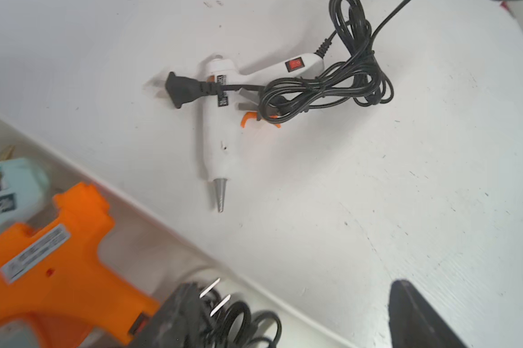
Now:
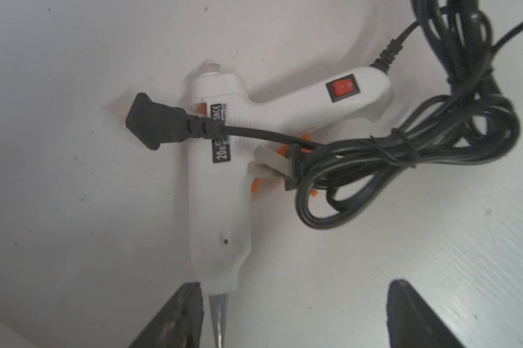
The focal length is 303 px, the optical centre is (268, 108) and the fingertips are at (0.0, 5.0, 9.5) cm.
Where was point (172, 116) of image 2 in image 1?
[191, 82]
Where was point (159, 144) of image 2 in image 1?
[182, 104]
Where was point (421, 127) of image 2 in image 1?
[330, 76]
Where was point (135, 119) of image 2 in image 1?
[168, 85]
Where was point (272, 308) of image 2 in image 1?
[252, 195]
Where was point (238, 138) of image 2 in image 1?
[235, 94]
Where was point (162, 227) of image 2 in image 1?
[182, 152]
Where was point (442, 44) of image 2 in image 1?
[346, 39]
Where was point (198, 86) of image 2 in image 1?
[209, 66]
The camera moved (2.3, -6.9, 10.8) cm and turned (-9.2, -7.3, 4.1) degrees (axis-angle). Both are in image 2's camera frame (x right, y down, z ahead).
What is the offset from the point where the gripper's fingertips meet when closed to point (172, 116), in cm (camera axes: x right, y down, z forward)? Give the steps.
In image 1: (191, 82)
Lens distortion: small
With the camera's turn undone = (191, 82) rotated by (9.2, 7.3, -4.1) degrees = (226, 37)
Disparity in y = 37 - 116 = -79 px
Pixels from centre = 37 - 108 = -71 px
Depth = (focal length · move down - pixels from centre · move ahead) / disparity = (303 · (-6.9) - (-71) · 10.8) / (-79) = (-2090.7 - (-766.8)) / (-79) = -1323.9 / (-79) = 16.8 cm
Right of the camera = (x - centre x) · depth / focal length = (172 - 268) · 16.8 / 303 = -5.3 cm
Down from the camera = (y - centre y) · depth / focal length = (116 - 108) · 16.8 / 303 = 0.4 cm
From the fingertips = (right, down, depth) - fingertips = (-5.3, 0.4, 16.8) - (0.0, 5.0, 9.5) = (-5.3, -4.6, 7.3) cm
Between the fingers? no
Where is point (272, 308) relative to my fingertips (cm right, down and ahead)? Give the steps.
In image 1: (252, 195)
Lens distortion: small
With the camera's turn undone = (252, 195) rotated by (9.2, 7.3, -4.1) degrees = (295, 144)
Disparity in y = 144 - 308 = -164 px
Pixels from centre = 144 - 108 = 36 px
Depth = (focal length · move down - pixels from centre · move ahead) / disparity = (303 · (-6.9) - 36 · 10.8) / (-164) = (-2090.7 - 388.8) / (-164) = -2479.5 / (-164) = 15.1 cm
Right of the camera ≈ 0.1 cm
Down from the camera ≈ 9.3 cm
From the fingertips = (right, down, depth) - fingertips = (0.1, 9.3, 15.1) - (0.0, 5.0, 9.5) = (0.1, 4.3, 5.6) cm
Between the fingers? no
